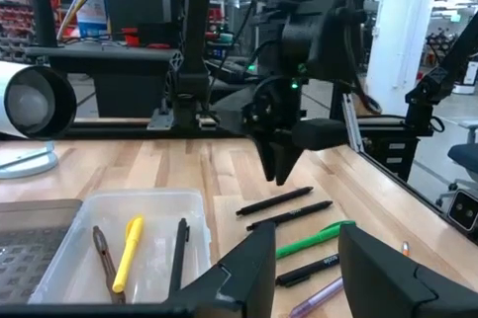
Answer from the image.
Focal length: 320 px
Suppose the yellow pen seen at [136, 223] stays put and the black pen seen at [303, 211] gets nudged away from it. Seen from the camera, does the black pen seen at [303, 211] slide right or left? Right.
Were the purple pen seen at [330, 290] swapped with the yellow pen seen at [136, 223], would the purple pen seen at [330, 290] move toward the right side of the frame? No.
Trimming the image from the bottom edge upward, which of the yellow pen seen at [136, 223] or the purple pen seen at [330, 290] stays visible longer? The yellow pen.
